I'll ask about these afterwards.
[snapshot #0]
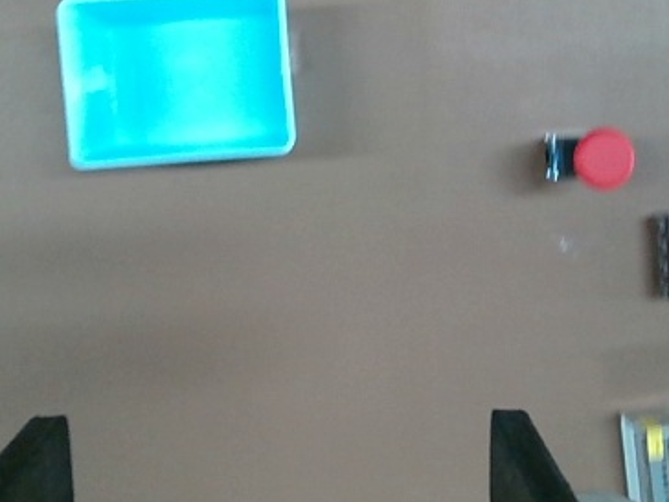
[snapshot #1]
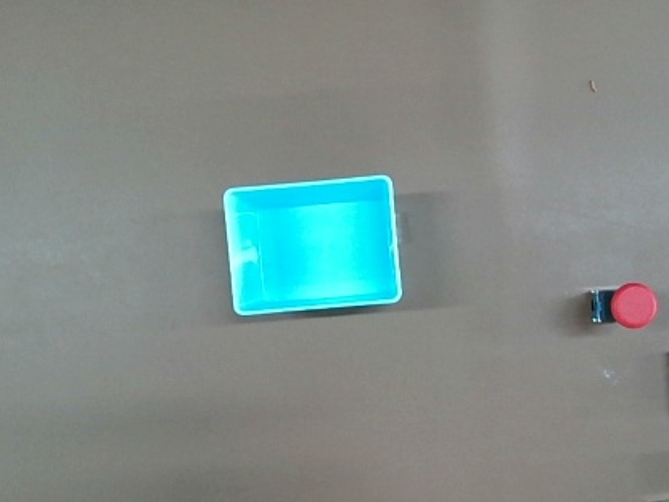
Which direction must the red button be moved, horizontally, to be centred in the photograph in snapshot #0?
left

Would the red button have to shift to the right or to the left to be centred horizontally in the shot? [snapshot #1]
left

